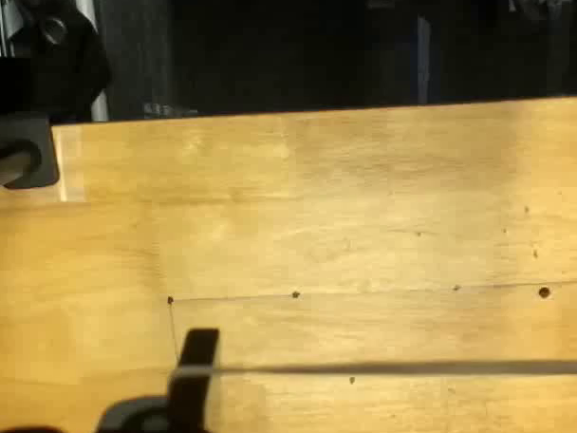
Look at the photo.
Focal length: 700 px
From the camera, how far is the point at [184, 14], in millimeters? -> 1350 mm.
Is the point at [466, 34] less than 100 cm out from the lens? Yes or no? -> No.
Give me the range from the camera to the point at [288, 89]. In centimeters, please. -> 137.9 cm.
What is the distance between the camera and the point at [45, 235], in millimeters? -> 564 mm.
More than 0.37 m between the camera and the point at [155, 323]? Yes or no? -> Yes.
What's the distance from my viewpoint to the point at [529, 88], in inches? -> 53.9 in.
